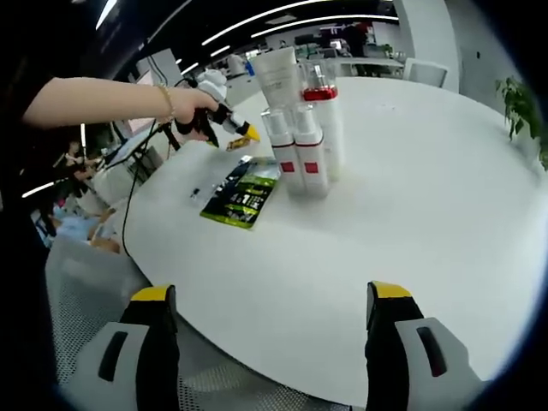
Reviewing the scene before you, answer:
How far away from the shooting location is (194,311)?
0.175 metres

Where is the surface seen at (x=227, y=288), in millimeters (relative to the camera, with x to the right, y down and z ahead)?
(-49, 92, 187)

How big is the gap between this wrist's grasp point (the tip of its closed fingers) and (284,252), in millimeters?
71

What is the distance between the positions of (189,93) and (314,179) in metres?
0.246

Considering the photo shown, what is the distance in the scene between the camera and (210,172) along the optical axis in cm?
38.6

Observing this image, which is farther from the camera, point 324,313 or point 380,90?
point 380,90

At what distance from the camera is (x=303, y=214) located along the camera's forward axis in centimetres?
22.6

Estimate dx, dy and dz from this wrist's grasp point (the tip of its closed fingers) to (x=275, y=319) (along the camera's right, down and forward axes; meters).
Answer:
(-0.007, 0.052, 0.021)

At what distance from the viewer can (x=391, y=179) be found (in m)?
0.216

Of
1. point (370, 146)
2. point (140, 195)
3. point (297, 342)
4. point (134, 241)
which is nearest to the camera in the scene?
point (297, 342)

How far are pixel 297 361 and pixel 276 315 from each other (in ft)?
0.171

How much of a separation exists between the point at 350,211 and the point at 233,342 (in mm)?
196

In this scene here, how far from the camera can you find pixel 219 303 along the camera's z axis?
176 mm

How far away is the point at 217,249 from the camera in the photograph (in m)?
0.231

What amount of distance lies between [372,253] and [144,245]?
378 mm

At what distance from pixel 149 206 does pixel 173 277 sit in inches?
10.30

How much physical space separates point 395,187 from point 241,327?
0.835 ft

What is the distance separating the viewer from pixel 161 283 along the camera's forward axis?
0.707ft

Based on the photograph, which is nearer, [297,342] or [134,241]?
[297,342]

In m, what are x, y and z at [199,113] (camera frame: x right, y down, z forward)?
(-0.141, -0.182, 0.302)

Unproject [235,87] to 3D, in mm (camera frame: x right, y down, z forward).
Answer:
(-572, -1892, 2406)

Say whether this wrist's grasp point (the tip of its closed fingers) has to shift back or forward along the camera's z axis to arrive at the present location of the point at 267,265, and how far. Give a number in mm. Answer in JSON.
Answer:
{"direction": "forward", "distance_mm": 65}

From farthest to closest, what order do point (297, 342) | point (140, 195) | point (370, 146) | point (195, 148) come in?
point (195, 148) > point (140, 195) > point (370, 146) > point (297, 342)

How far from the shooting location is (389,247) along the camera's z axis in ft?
0.521

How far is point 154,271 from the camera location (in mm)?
235

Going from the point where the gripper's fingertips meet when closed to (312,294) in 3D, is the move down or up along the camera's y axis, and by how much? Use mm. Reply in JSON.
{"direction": "down", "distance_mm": 29}

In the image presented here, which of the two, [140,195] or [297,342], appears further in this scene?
[140,195]
